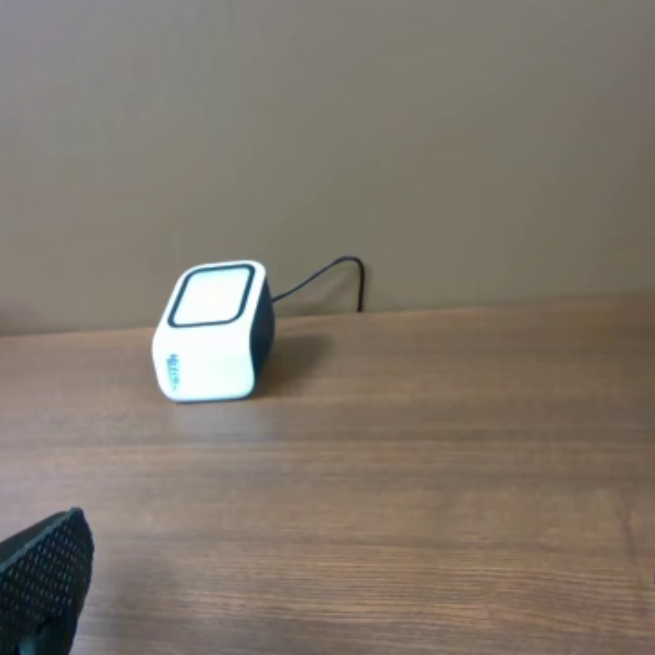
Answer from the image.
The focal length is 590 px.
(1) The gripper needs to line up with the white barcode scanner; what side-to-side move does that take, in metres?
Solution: left by 0.137 metres
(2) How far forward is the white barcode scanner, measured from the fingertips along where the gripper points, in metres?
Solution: around 0.384 metres
